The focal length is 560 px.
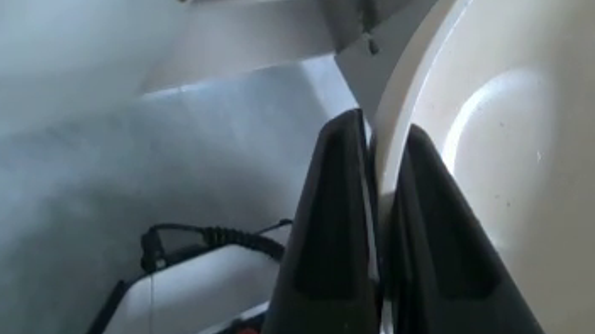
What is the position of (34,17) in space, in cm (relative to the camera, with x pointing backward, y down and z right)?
(-40.1, -10.6, -18.6)

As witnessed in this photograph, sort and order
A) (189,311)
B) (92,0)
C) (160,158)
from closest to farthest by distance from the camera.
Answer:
(92,0) → (189,311) → (160,158)

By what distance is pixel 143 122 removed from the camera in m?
0.923

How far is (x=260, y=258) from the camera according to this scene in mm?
713

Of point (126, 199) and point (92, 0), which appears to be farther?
point (126, 199)

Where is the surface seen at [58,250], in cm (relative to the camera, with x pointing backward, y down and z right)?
(-83.3, 12.2, -35.0)

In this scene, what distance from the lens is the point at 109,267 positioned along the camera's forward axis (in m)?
0.862

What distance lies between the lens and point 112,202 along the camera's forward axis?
0.879 meters

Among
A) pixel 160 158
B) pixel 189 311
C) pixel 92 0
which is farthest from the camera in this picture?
pixel 160 158

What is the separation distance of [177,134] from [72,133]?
164 mm

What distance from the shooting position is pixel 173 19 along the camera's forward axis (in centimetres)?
50.1

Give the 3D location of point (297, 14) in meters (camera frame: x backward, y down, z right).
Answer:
(-0.957, -0.264, 0.001)

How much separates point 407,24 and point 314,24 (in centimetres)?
20.1

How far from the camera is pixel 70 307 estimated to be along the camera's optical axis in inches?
32.61

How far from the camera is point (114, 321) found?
0.638 meters

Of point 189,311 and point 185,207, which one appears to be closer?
point 189,311

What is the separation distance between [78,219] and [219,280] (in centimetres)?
29.2

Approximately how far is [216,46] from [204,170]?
213 millimetres

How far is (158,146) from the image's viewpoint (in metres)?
0.928

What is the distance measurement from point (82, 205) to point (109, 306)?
24.2cm

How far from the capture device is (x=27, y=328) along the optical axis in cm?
80.0

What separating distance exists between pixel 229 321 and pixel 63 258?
0.302m

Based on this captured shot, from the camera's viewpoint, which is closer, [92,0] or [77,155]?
[92,0]
